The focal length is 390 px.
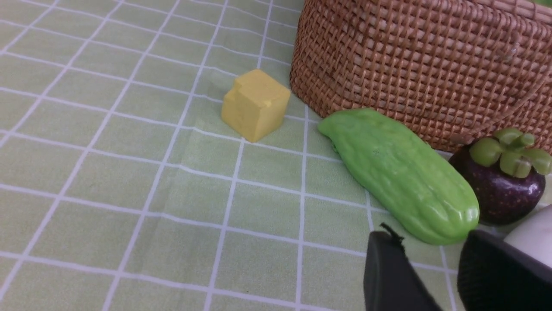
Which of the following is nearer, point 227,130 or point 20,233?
point 20,233

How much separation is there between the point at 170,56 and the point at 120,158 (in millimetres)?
130

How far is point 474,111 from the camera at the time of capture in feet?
1.006

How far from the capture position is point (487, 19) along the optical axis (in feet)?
0.834

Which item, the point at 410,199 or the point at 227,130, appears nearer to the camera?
the point at 410,199

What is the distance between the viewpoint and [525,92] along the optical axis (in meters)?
0.290

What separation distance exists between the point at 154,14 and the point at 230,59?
0.320 ft

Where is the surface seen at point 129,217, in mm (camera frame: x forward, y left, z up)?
(231, 88, -33)

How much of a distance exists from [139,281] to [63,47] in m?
0.224

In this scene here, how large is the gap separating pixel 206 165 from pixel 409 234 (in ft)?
0.488

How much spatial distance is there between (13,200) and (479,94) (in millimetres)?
319

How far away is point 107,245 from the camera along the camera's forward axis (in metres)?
0.216

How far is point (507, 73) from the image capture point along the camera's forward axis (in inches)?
11.01

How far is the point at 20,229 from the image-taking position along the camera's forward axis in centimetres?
21.1

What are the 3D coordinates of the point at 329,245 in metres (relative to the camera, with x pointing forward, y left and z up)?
(0.249, -0.032, -0.054)

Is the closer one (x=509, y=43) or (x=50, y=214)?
(x=50, y=214)

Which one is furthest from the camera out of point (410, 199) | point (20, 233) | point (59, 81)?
point (59, 81)

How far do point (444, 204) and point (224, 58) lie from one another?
9.25 inches

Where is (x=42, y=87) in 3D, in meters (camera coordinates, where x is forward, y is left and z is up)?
(0.288, 0.173, 0.053)

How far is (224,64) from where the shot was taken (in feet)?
1.192

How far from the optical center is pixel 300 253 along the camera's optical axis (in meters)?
0.240

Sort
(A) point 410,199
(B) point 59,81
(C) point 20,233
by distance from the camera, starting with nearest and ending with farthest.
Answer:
(C) point 20,233 < (A) point 410,199 < (B) point 59,81

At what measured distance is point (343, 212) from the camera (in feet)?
0.889
